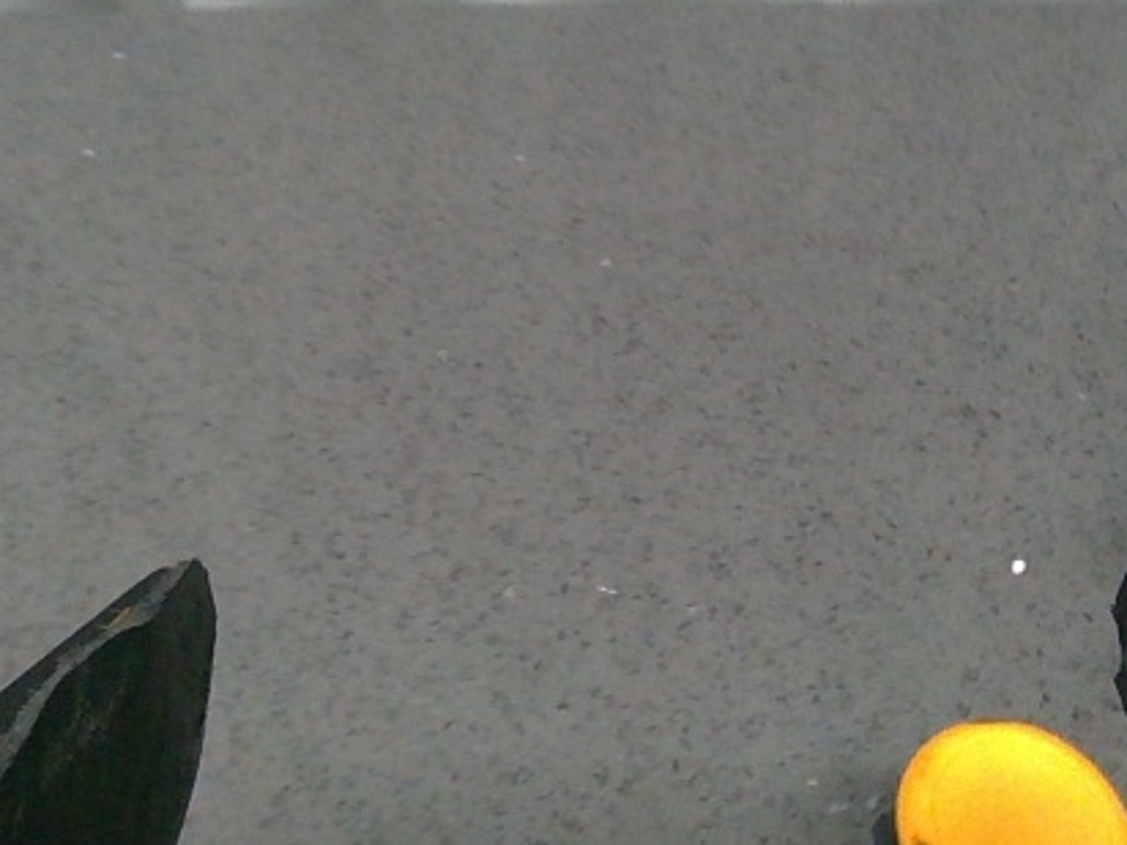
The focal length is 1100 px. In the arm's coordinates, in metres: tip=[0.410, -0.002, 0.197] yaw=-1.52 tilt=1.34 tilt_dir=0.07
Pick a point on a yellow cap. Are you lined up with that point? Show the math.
Yellow cap: pixel (1018, 840)
Spot straight below the gripper: below the picture
Offset right in the picture ≈ 0.064 m
Offset up in the picture ≈ 0.016 m
Picture right, in the arm's axes = (cos(yaw), sin(yaw)) = (cos(-1.52), sin(-1.52)) = (0.051, -0.999)
Picture up, in the arm's axes = (-sin(yaw), cos(yaw)) = (0.999, 0.051)
Move = offset right * picture right + offset up * picture up = 0.064 * (0.051, -0.999) + 0.016 * (0.999, 0.051) = (0.019, -0.063) m
Goal = tip + move = (0.410, -0.002) + (0.019, -0.063) = (0.429, -0.065) m
Length of the move = sqrt(0.019^2 + (-0.063)^2) = 0.066 m
Lined up (within 0.02 m)? 0.066 >= 0.02, so no
